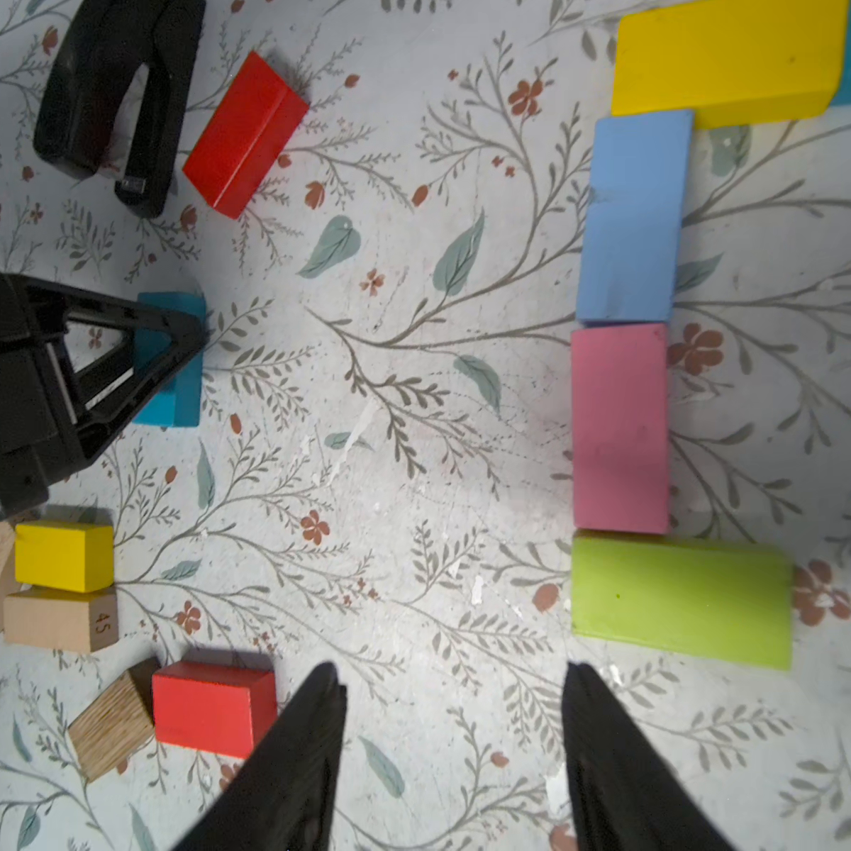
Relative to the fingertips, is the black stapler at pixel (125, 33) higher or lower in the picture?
Higher
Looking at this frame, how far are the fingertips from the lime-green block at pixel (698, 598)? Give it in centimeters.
Roughly 8 cm
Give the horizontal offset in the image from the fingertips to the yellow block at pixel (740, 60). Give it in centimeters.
8 cm to the right
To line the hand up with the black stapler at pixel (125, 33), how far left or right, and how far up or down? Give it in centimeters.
15 cm to the left and 14 cm up
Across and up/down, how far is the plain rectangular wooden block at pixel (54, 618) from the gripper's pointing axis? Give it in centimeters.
21 cm to the left and 11 cm down
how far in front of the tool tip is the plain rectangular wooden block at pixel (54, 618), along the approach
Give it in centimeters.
Roughly 12 cm
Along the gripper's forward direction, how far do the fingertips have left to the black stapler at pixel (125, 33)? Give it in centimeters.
Roughly 20 cm
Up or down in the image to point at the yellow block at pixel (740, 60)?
Up
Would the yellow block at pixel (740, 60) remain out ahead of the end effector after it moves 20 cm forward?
No
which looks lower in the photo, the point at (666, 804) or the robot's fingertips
The point at (666, 804)
